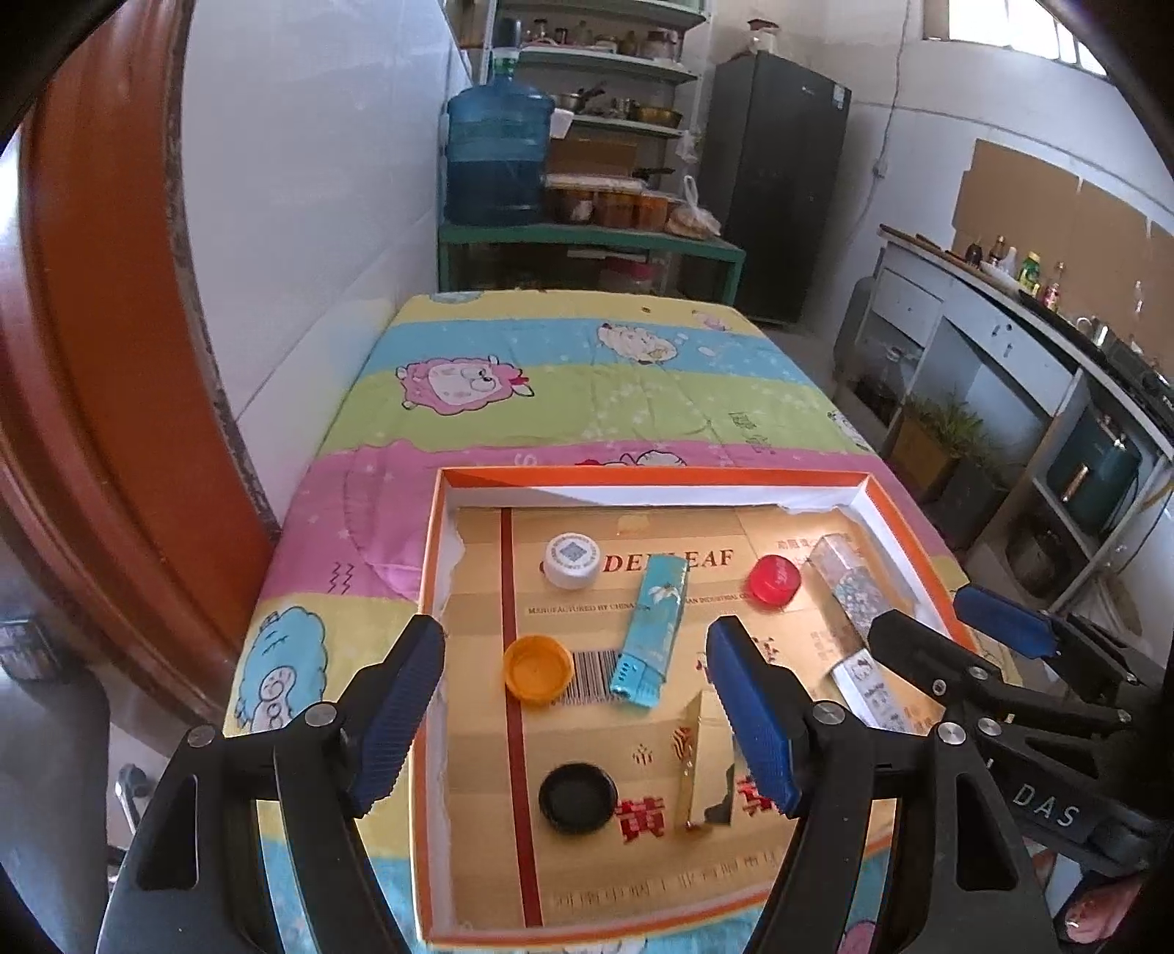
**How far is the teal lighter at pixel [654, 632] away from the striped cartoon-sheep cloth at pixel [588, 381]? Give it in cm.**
26.1 centimetres.

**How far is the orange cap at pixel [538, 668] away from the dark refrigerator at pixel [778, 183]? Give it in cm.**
236.0 centimetres.

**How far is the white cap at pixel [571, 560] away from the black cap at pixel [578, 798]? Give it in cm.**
11.9 centimetres.

